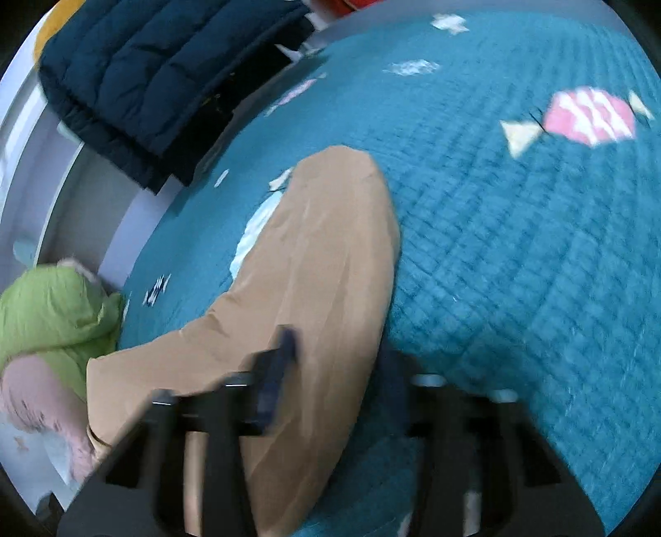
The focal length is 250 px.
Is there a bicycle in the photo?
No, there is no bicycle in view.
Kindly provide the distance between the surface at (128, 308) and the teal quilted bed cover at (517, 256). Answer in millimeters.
~796 mm
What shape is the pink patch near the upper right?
It is a rounded oval, like a wrapped sweet or a fish.
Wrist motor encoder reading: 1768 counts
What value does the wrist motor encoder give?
1768 counts
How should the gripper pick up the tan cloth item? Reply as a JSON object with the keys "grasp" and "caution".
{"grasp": "pinch a fold of the fabric between the jaws", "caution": "lift slowly and avoid catching the cover underneath"}
